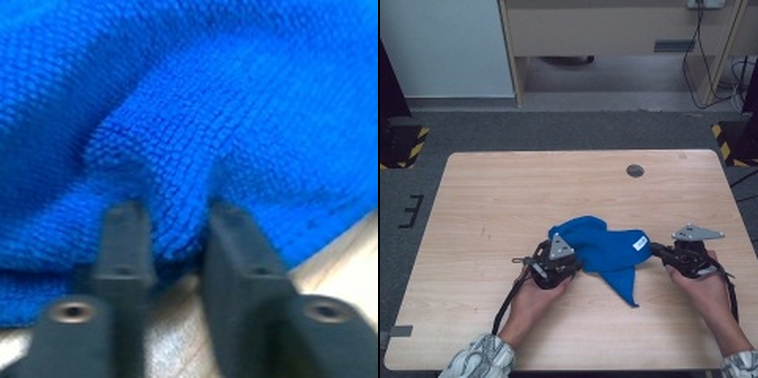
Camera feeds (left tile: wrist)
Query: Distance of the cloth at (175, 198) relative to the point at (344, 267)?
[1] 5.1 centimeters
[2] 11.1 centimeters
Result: 1
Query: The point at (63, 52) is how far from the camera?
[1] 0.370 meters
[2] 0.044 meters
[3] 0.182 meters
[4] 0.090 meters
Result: 4
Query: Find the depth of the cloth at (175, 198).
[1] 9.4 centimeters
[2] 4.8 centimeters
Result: 1
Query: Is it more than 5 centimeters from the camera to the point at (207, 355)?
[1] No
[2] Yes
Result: 2
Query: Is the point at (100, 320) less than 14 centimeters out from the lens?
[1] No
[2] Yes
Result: 2
